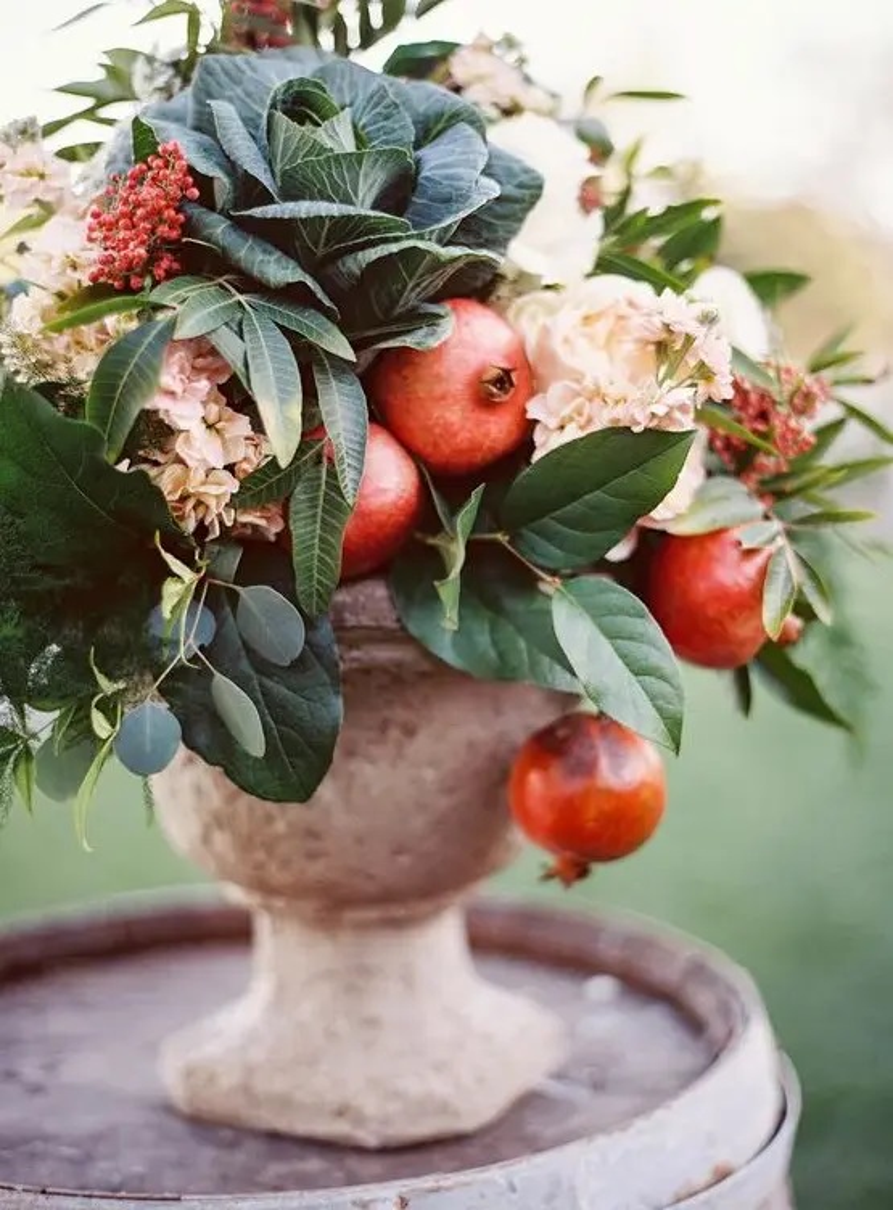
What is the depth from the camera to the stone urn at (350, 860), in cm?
77.5
